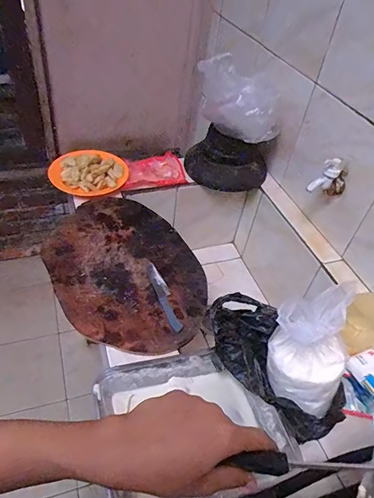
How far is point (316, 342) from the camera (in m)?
0.50
